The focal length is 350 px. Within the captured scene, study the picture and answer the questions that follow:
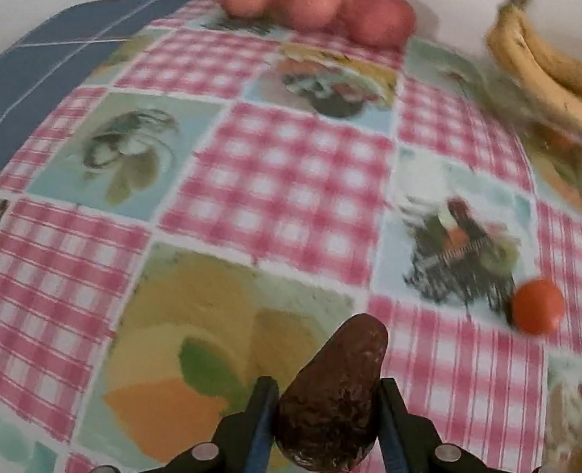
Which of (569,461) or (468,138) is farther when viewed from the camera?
(468,138)

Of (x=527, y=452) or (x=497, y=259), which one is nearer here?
(x=527, y=452)

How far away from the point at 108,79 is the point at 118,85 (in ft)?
0.067

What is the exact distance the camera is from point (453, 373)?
157 millimetres

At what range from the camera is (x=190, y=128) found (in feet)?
0.771

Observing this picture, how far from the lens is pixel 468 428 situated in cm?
14.1

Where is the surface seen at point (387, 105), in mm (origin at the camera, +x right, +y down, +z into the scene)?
(77, -111, 268)

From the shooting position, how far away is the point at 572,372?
16.0 centimetres

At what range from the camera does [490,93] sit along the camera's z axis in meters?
0.281

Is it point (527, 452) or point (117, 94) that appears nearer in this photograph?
point (527, 452)

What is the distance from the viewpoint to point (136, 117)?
0.787 feet

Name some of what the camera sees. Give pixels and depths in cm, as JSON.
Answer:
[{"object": "dark avocado", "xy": [333, 406], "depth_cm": 9.0}]

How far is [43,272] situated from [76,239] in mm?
29

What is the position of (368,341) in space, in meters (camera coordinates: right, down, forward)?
(0.026, 0.035, 0.111)

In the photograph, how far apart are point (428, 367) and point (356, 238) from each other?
0.267 ft

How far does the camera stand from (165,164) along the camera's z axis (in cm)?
21.5

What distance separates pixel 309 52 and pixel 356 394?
0.315m

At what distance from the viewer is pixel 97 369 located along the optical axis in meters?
0.142
